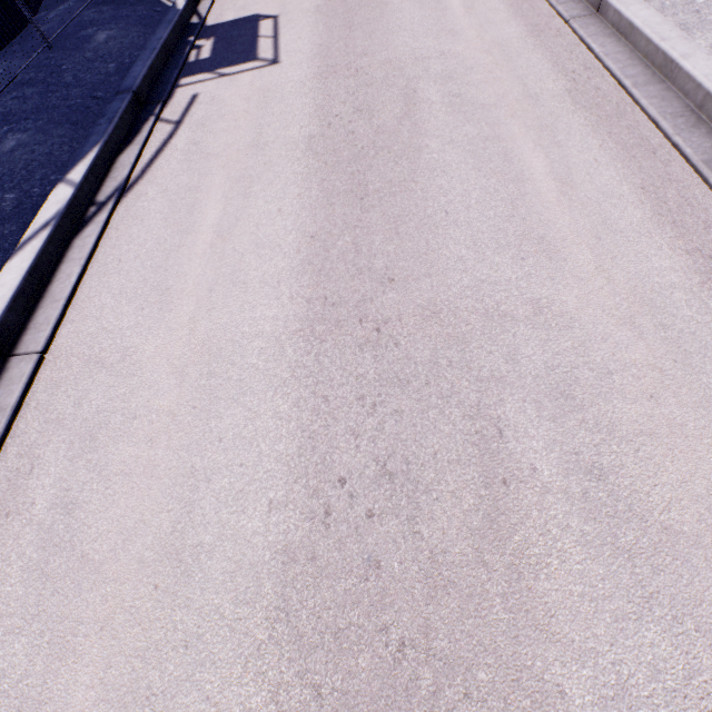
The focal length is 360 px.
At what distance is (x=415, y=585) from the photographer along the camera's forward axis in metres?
2.14

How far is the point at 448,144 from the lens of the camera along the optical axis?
14.2 ft

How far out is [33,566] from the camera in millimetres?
2535

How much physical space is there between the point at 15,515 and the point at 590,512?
4.13m

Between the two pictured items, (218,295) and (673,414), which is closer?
(673,414)

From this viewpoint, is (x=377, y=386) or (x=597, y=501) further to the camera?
(x=377, y=386)

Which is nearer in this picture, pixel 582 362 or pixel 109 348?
pixel 582 362

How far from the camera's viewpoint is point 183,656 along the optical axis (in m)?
2.13

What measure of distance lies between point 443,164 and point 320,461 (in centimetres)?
360

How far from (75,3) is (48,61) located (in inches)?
170

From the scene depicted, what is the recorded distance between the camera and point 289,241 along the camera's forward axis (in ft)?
12.7

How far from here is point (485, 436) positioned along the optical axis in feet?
8.25

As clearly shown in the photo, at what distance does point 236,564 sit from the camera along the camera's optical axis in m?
2.34

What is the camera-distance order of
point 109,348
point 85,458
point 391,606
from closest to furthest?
point 391,606, point 85,458, point 109,348

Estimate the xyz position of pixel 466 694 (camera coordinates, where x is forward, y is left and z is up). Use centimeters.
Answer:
(187, -58, -178)

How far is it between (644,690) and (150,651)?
2728 millimetres

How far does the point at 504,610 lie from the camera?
2018 mm

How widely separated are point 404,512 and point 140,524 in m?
1.90

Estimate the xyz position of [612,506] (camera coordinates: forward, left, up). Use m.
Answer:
(2.19, -1.58, -0.93)

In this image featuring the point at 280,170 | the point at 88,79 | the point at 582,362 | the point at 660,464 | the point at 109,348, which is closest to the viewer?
the point at 660,464

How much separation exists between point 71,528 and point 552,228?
4752 mm

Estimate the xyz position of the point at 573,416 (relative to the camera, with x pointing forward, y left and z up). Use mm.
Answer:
(2494, -1524, -425)

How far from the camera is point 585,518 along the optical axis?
85.8 inches
